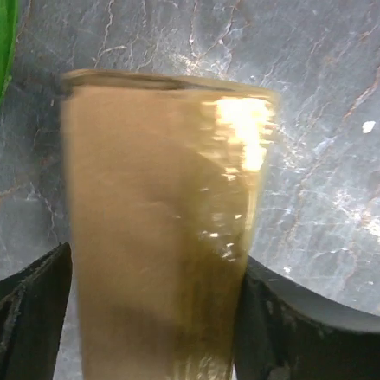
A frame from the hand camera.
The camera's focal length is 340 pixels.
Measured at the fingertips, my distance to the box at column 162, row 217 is 5.0 cm.
